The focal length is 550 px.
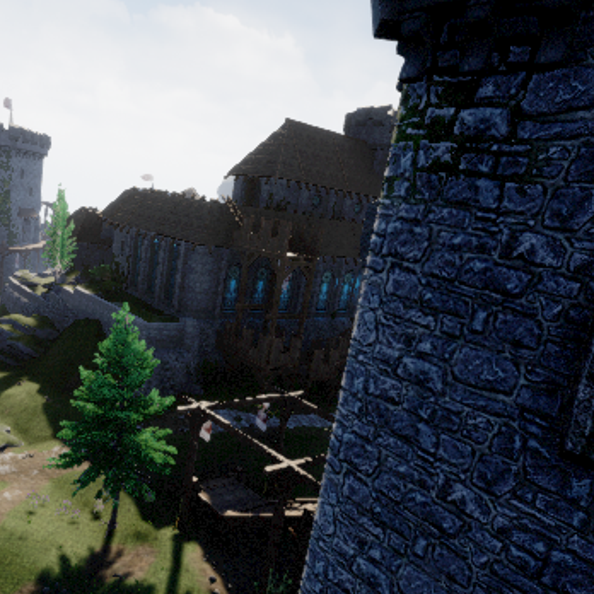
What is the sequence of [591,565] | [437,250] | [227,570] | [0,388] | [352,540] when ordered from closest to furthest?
[591,565] < [437,250] < [352,540] < [227,570] < [0,388]

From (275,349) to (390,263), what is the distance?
99.9 ft

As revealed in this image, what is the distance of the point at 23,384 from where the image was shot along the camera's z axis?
41.0 meters

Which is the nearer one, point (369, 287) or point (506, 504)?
point (506, 504)

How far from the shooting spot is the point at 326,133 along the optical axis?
56.0 meters

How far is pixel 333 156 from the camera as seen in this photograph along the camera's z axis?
5542cm

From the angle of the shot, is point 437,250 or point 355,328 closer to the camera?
point 437,250

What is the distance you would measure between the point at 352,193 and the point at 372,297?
157 feet

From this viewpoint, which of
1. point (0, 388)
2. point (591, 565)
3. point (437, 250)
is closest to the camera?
point (591, 565)

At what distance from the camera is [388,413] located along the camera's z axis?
354 inches

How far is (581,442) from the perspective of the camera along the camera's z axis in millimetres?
6833

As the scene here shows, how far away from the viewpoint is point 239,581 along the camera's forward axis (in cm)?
2313

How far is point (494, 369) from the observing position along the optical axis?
25.7 feet

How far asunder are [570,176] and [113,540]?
24600 mm

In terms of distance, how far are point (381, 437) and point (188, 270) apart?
3528 cm

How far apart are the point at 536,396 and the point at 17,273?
66833mm

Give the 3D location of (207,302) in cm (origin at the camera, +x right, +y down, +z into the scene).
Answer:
(-727, 56, 4281)

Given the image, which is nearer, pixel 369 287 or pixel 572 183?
pixel 572 183

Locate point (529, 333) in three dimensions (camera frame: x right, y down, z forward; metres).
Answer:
(2.95, 0.51, 7.54)

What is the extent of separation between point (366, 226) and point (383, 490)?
917 cm

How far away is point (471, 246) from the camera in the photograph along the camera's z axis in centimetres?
814

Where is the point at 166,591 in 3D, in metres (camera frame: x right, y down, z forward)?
(-5.41, 12.20, 21.10)

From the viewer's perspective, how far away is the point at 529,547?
24.3 feet
